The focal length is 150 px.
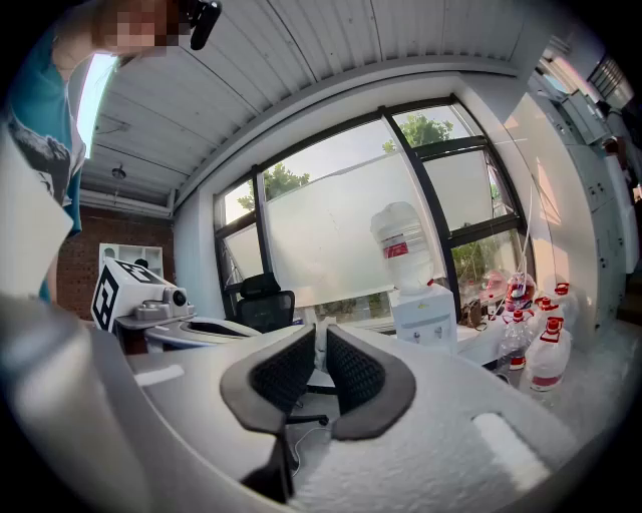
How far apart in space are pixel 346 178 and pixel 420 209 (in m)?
0.742

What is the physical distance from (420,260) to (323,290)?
982mm

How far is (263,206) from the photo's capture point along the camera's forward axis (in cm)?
171.1

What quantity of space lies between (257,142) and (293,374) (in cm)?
199.5

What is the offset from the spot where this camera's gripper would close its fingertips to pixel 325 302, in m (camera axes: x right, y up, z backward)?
(0.059, -0.421, -1.339)

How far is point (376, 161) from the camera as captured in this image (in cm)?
126.6

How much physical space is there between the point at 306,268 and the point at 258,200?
0.991 meters

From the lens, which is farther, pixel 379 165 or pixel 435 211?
pixel 379 165

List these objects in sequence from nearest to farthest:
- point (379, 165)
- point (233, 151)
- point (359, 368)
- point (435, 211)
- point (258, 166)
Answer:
point (359, 368), point (435, 211), point (379, 165), point (233, 151), point (258, 166)

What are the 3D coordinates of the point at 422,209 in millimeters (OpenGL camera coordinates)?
(877, 377, -1124)

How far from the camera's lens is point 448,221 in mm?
1052

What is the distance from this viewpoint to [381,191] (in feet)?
4.115

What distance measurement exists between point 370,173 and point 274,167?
1.185 m

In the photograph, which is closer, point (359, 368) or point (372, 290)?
point (359, 368)

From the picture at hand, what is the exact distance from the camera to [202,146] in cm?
141.2

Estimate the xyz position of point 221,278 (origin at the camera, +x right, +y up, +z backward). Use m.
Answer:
(-1.413, -0.345, -1.927)

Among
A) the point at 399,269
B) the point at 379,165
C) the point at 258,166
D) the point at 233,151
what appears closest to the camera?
the point at 399,269

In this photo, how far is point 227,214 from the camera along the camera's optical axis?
6.763ft

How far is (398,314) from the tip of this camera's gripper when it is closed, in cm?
68.4

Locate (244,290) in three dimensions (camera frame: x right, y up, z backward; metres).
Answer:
(-0.629, -0.300, -1.161)

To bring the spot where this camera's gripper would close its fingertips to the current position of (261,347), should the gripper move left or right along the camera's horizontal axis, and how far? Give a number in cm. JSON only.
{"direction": "left", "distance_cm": 2.1}

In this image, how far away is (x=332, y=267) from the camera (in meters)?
1.416

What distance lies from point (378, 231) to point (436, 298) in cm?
43.0

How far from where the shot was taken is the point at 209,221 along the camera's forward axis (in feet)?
6.362

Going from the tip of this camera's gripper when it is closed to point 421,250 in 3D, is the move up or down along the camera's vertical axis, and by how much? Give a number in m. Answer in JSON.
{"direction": "up", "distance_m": 0.067}

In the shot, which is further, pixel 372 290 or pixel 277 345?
pixel 372 290

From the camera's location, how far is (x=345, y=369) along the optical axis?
0.243 ft
